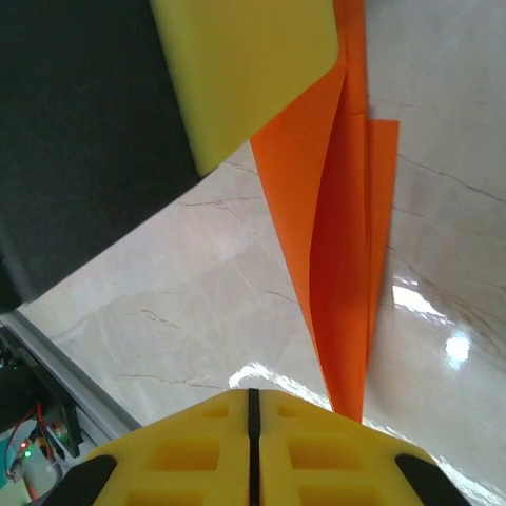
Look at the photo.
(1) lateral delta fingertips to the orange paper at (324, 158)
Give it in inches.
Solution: right 0.7
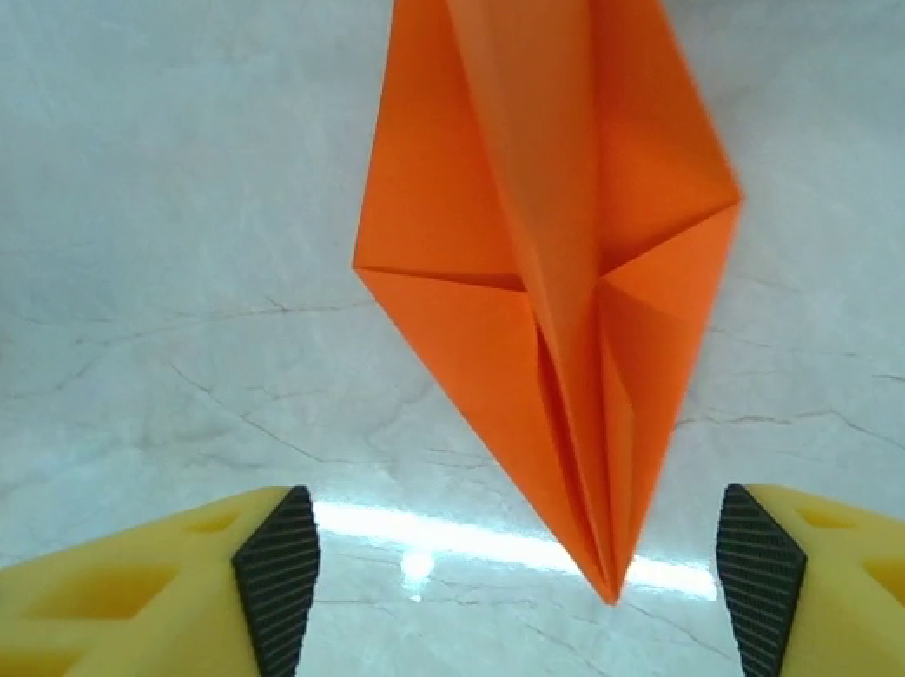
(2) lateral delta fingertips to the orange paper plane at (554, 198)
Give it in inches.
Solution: right 0.4
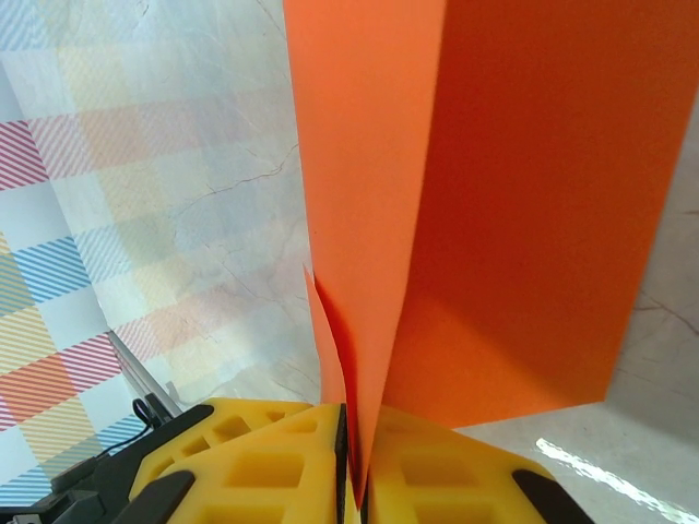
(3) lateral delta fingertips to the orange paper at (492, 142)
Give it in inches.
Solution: right 0.9
